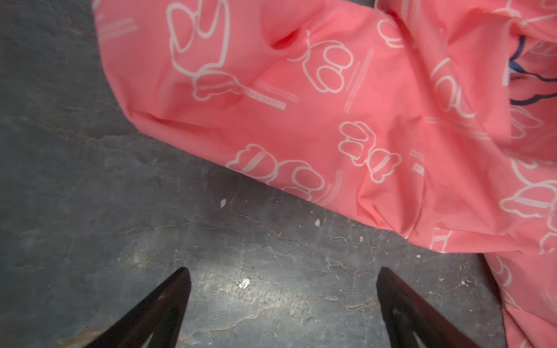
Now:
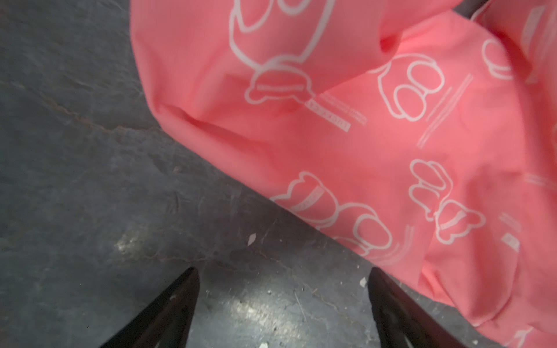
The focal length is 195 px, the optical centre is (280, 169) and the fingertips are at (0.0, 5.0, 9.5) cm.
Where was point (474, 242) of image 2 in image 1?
[397, 176]
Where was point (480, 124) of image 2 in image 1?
[387, 86]
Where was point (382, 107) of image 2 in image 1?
[309, 86]
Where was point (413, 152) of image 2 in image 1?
[341, 116]
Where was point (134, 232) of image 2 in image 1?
[131, 211]
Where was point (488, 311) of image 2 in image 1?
[410, 224]
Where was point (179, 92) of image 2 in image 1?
[145, 101]
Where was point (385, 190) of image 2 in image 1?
[320, 149]
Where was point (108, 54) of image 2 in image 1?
[87, 83]
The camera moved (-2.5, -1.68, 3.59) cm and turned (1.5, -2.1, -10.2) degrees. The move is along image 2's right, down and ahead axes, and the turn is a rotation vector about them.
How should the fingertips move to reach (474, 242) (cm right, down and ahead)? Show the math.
Match in image 1: (397, 176)
Lens distortion: small
Without the rotation = (397, 176) rotated by (-1.5, 2.1, 10.2) degrees = (404, 203)
Parallax in x = 404 - 474 = -70 px
Pixels from centre = 404 - 280 = 124 px
Depth = (focal length × move right - pixels from centre × move ahead) / parallax = (195 × (-2.5) - 124 × 3.59) / (-70) = (-487.5 - 445.16) / (-70) = -932.66 / (-70) = 13.3 cm
Right of the camera ≈ 13.3 cm
Down from the camera ≈ 4.7 cm
From the fingertips = (right, down, depth) - fingertips = (13.3, 4.7, 13.3) - (0.0, 5.0, 9.5) = (13.3, -0.3, 3.8) cm
Between the fingers? no
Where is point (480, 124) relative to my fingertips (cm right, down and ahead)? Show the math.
Match in image 1: (387, 86)
Lens distortion: small
Without the rotation = (387, 86) rotated by (-1.5, 2.1, 10.2) degrees = (408, 111)
Parallax in x = 408 - 480 = -72 px
Pixels from centre = 408 - 280 = 128 px
Depth = (focal length × move right - pixels from centre × move ahead) / parallax = (195 × (-2.5) - 128 × 3.59) / (-72) = (-487.5 - 459.52) / (-72) = -947.02 / (-72) = 13.2 cm
Right of the camera ≈ 13.6 cm
Down from the camera ≈ -2.8 cm
From the fingertips = (right, down, depth) - fingertips = (13.6, -2.8, 13.2) - (0.0, 5.0, 9.5) = (13.6, -7.8, 3.7) cm
Between the fingers? no
